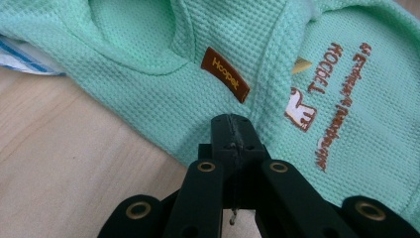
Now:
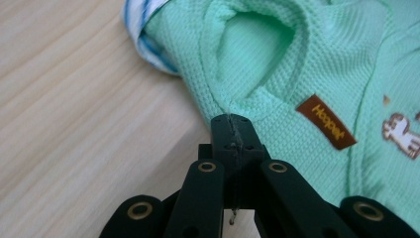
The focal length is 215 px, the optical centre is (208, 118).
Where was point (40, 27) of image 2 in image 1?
out of view
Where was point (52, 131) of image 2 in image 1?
out of view
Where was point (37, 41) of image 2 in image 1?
out of view
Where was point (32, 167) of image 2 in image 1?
out of view
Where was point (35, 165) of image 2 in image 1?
out of view
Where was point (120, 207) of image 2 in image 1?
on the gripper
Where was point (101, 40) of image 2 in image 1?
out of view
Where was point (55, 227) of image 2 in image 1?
out of view
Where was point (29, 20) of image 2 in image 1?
out of view
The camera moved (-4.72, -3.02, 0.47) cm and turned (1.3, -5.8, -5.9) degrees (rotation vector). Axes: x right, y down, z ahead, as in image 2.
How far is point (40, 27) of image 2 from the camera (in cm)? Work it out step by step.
In image 1: out of view, so can't triangulate
Depth by eye ≈ 13.1 cm
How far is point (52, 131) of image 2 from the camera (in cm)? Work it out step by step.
In image 1: out of view, so can't triangulate
Depth by eye ≈ 11.2 cm
